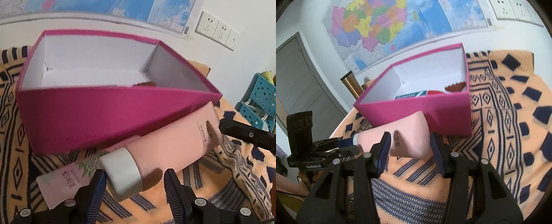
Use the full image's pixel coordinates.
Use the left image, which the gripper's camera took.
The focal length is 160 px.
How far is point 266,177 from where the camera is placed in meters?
0.261

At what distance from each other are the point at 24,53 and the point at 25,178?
0.987 feet

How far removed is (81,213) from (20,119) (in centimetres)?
22.5

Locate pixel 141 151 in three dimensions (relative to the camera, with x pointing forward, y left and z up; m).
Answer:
(0.124, -0.003, -0.032)

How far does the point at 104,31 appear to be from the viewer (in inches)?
12.76

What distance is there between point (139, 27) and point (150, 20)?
0.039 meters

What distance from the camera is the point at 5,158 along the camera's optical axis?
0.494 ft

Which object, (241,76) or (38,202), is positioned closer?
(38,202)

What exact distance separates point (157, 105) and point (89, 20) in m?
0.318

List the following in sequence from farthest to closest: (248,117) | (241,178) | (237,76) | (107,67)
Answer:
(248,117) → (237,76) → (107,67) → (241,178)

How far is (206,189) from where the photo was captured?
0.677 feet

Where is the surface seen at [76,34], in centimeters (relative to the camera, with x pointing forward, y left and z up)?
(30.1, 13.5, 17.8)

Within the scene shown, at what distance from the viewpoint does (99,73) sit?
372 millimetres

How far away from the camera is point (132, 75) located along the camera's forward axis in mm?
412

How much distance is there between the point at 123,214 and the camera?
0.496 ft

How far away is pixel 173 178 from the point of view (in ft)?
0.325

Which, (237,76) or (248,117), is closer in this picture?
(237,76)
